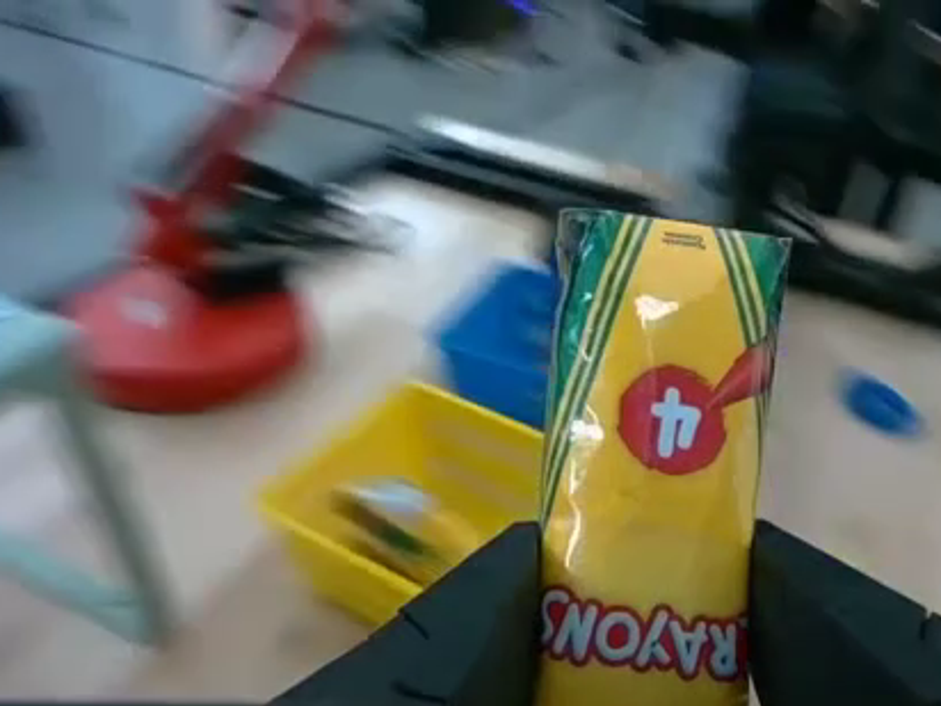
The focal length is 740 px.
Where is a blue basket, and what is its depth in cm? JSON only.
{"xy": [489, 327], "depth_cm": 48.5}
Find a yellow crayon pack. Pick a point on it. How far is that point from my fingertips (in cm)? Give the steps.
Where the fingertips would meet: pixel (644, 548), depth ≈ 11.0 cm
Yellow crayon pack: pixel (672, 284), depth ≈ 10.6 cm
Forward = object depth − fingertip depth = 10.6 − 11.0 = -0.4 cm
Right of the fingertips ≈ 0.4 cm
Down from the fingertips ≈ -3.8 cm
Total distance = √(forward² + right² + down²) = √((-0.4)² + 0.4² + (-3.8)²) = 3.8 cm
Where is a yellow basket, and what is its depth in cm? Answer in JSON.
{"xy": [428, 442], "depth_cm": 39.6}
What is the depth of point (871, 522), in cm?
43.0
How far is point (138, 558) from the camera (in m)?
0.287
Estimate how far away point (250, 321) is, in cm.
46.6
